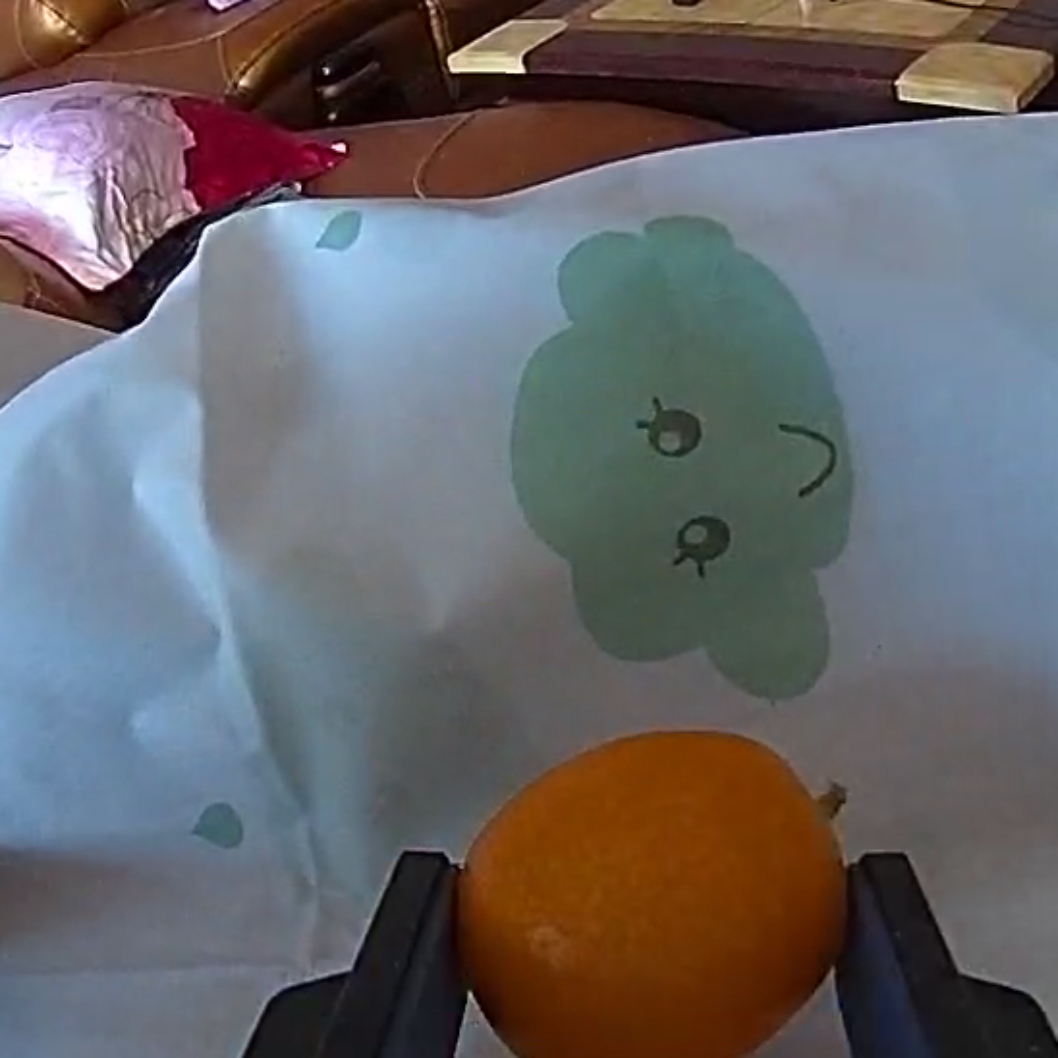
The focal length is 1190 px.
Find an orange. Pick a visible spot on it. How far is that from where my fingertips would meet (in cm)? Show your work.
Where the fingertips would meet: at (652, 907), depth: about 12.9 cm
Orange: at (655, 892), depth: about 10.6 cm
Ahead = object depth - fingertip depth = 10.6 - 12.9 = -2.3 cm
Right of the fingertips: about 0.0 cm
Down from the fingertips: about -0.8 cm
Distance = sqrt(ahead^2 + right^2 + down^2) = sqrt((-2.3)^2 + 0.0^2 + (-0.8)^2) = 2.4 cm
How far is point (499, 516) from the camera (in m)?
0.16
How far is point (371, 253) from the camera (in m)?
0.17
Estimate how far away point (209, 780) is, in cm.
16.7
